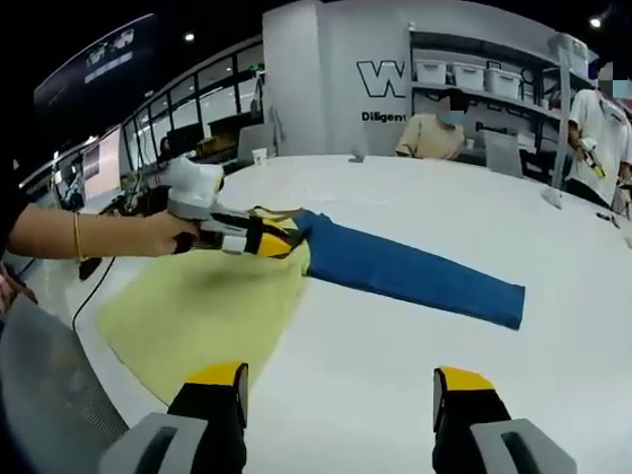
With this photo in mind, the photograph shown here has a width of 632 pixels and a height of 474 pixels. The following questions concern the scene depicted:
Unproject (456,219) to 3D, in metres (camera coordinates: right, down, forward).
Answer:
(0.259, -0.038, 0.388)

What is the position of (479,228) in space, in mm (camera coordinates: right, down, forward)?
(287, -22, 352)

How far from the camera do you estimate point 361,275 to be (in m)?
0.294

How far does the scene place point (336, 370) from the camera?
19.0 cm

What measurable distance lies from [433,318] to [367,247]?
147 mm

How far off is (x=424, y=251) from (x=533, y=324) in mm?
189

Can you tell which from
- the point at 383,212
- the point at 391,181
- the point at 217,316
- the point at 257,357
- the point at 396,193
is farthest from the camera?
the point at 391,181

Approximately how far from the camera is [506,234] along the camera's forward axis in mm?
327

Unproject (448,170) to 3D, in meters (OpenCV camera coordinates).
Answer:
(0.409, -0.217, 0.647)

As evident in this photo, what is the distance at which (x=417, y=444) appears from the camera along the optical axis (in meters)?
0.116

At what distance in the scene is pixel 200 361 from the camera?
212 mm

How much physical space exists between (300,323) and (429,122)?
48.37 inches

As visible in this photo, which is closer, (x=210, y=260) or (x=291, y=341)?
(x=291, y=341)

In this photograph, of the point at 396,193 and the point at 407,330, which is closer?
the point at 407,330

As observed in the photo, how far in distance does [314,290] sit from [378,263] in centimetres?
9.3

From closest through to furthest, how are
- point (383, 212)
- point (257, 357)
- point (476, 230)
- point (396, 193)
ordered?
point (257, 357)
point (476, 230)
point (383, 212)
point (396, 193)

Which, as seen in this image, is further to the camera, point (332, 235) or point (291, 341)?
point (332, 235)

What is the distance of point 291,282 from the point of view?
30.4cm

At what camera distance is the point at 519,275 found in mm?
239

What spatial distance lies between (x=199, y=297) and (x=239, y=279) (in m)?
0.067

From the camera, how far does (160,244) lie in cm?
25.3

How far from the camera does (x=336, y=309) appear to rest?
25.5 centimetres

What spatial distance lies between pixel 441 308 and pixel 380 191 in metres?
0.359
